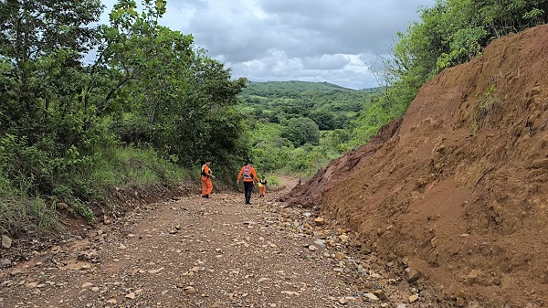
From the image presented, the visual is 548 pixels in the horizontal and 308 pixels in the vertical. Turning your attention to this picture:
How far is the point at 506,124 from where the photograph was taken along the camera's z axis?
550cm

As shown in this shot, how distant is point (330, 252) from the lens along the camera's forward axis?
6195mm

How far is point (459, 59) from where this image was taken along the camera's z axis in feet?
32.1

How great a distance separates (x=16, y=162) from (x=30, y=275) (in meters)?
2.67

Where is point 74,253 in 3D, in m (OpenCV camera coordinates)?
(-3.13, 1.56, 5.55)

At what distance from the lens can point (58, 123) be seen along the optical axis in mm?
7711

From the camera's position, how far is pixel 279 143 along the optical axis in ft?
172

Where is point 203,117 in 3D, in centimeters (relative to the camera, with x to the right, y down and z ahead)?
(-314, -162, 1571)

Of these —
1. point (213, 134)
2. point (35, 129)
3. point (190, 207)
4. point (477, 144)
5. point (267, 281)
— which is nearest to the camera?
point (267, 281)

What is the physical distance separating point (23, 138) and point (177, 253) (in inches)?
146

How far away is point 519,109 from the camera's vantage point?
5.38 meters

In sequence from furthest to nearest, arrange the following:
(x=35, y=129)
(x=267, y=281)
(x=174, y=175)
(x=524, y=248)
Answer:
(x=174, y=175) > (x=35, y=129) > (x=267, y=281) > (x=524, y=248)

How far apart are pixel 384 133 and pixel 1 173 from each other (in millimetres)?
9028

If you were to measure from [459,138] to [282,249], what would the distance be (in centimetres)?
373

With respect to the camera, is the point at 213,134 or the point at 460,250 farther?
the point at 213,134

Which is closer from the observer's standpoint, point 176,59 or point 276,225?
point 276,225

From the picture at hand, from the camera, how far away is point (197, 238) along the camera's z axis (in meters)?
6.33

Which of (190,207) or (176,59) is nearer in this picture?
(190,207)

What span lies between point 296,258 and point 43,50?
696 centimetres

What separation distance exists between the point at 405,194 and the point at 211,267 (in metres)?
3.71

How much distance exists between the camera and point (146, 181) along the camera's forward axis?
10273mm

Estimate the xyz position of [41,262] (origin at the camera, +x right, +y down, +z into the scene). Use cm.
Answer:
(-339, 159, 517)

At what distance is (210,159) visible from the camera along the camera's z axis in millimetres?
16453
